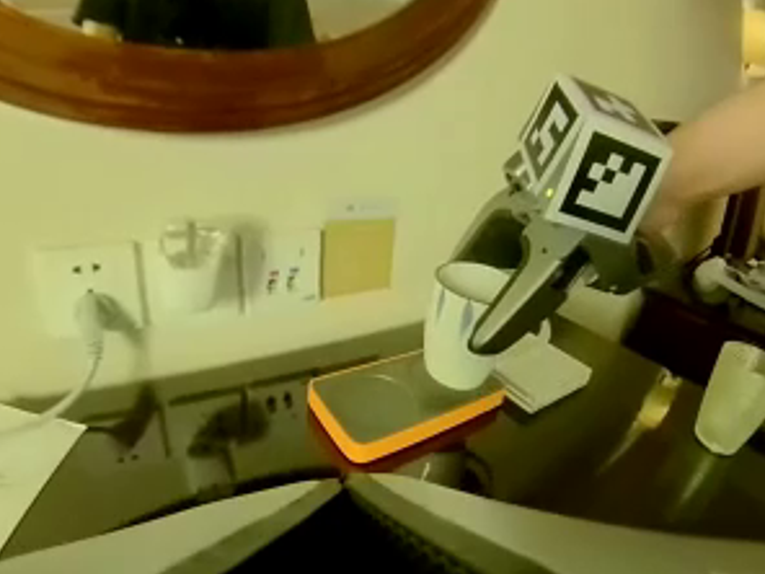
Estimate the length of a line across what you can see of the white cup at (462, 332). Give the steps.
Actual size ~ 11.7 cm
Edges: (455, 389), (471, 265)
Apparent size = sqrt((471 - 455)**2 + (389 - 265)**2) = 125 px
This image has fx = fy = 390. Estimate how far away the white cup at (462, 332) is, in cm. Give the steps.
Distance from the camera = focal length * actual size / apparent size = 390 * 11.7 / 125 = 36.5 cm
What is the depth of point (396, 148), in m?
0.44
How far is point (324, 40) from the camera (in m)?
0.34
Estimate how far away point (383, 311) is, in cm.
51.3
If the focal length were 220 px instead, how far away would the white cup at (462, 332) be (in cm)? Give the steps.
Distance from the camera = focal length * actual size / apparent size = 220 * 11.7 / 125 = 20.6 cm
